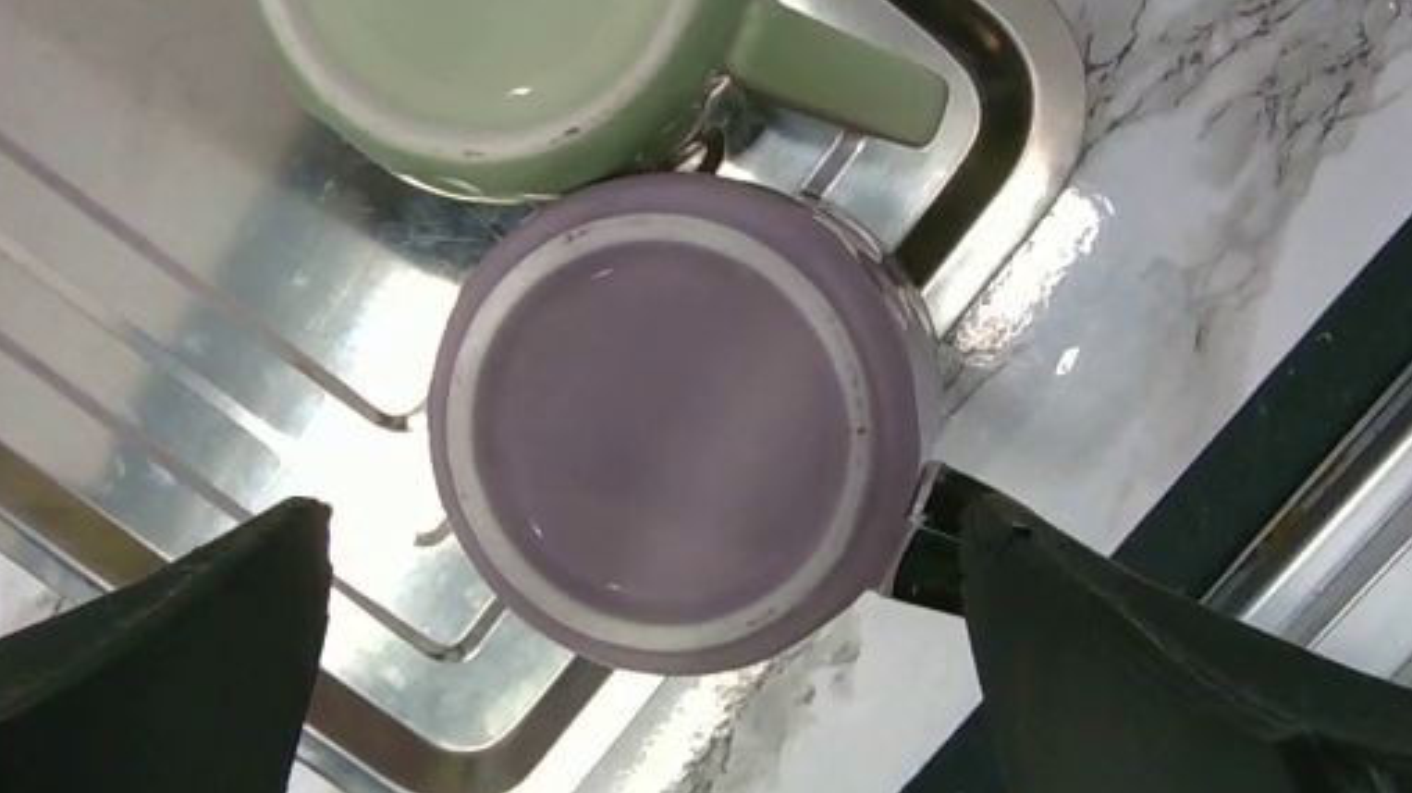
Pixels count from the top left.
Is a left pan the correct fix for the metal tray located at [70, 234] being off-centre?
yes

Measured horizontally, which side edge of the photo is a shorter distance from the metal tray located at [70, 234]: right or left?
left

